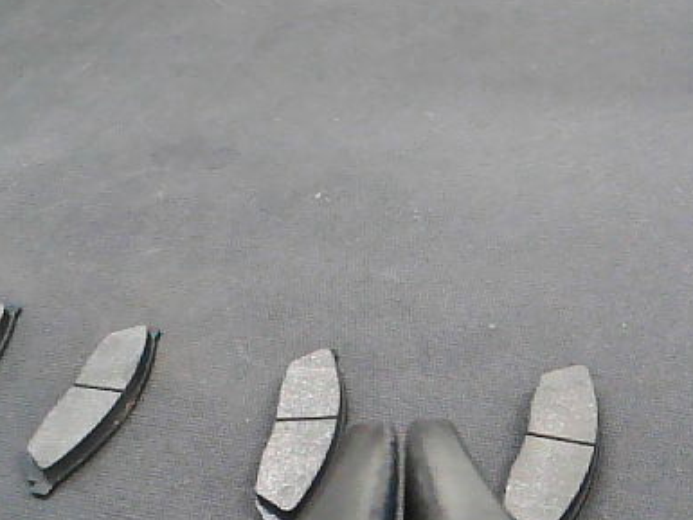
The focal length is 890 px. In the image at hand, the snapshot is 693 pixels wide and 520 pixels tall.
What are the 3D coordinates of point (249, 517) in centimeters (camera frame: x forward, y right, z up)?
(42.1, -4.5, -12.1)

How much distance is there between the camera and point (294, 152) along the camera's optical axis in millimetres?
659

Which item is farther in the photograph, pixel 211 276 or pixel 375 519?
pixel 211 276

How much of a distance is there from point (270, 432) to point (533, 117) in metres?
0.324

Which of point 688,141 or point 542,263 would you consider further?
point 688,141

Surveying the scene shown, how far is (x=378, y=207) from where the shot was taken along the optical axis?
0.589 m

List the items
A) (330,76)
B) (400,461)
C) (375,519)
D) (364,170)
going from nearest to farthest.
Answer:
(375,519)
(400,461)
(364,170)
(330,76)

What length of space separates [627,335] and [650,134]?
7.80 inches

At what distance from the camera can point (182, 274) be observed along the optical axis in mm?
569

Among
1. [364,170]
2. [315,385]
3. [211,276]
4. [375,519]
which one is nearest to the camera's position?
[375,519]

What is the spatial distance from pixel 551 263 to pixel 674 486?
164mm

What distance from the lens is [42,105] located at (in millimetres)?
783

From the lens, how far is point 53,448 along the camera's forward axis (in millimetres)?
459

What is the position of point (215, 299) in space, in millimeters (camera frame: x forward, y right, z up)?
(545, -80, -24)

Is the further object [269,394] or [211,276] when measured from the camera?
[211,276]

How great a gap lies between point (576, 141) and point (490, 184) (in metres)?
0.075

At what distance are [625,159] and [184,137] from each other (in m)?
0.333

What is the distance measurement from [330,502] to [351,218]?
489mm

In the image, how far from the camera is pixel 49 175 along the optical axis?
690 millimetres

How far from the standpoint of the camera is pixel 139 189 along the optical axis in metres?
0.654

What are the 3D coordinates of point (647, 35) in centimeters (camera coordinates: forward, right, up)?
(71.4, 24.4, 18.3)

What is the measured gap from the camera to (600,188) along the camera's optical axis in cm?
56.8

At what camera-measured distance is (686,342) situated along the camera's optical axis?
455 millimetres
